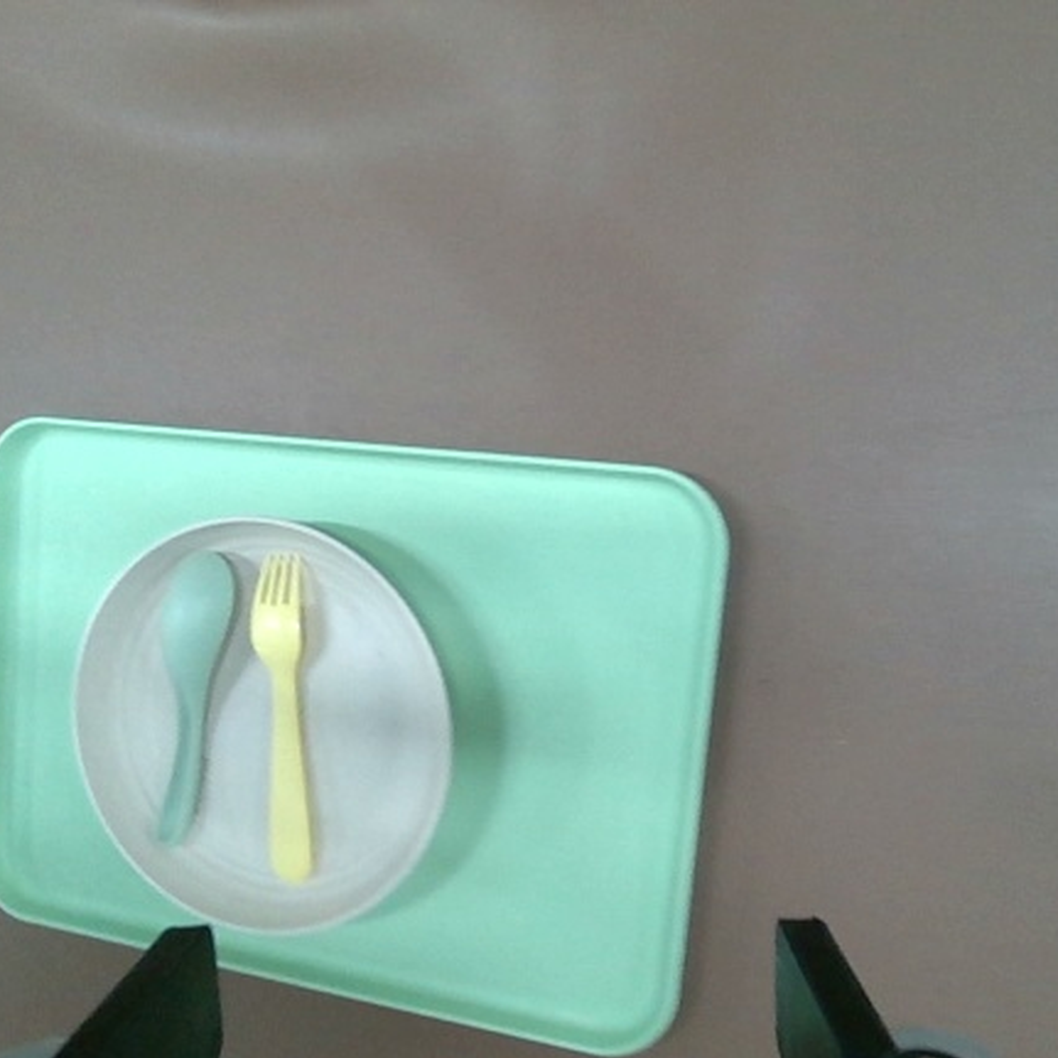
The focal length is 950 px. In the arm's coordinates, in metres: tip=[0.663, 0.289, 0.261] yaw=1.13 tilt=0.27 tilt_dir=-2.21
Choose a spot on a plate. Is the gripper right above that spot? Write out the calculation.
Plate: pixel (371, 740)
Where the gripper would land: (689, 693)
Gap right in the image ≈ -0.149 m
Gap up in the image ≈ -0.026 m
Image right, in the arm's axes = (cos(yaw), sin(yaw)) = (cos(1.13), sin(1.13)) = (0.427, 0.904)
Image up, in the arm's axes = (-sin(yaw), cos(yaw)) = (-0.904, 0.427)
Move = gap right * image right + gap up * image up = -0.149 * (0.427, 0.904) + (-0.026) * (-0.904, 0.427) = (-0.040, -0.146) m
Goal = tip + move = (0.663, 0.289) + (-0.040, -0.146) = (0.623, 0.143) m
Distance to move = sqrt((-0.040)^2 + (-0.146)^2) = 0.151 m
Lined up (within 0.02 m)? 0.151 >= 0.02, so no
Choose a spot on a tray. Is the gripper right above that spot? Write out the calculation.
Tray: pixel (580, 740)
Where the gripper would land: (689, 693)
Gap right in the image ≈ -0.049 m
Gap up in the image ≈ -0.023 m
Image right, in the arm's axes = (cos(yaw), sin(yaw)) = (cos(1.13), sin(1.13)) = (0.427, 0.904)
Image up, in the arm's axes = (-sin(yaw), cos(yaw)) = (-0.904, 0.427)
Move = gap right * image right + gap up * image up = -0.049 * (0.427, 0.904) + (-0.023) * (-0.904, 0.427) = (0.000, -0.054) m
Goal = tip + move = (0.663, 0.289) + (0.000, -0.054) = (0.663, 0.235) m
Distance to move = sqrt(0.000^2 + (-0.054)^2) = 0.054 m
Lined up (within 0.02 m)? 0.054 >= 0.02, so no
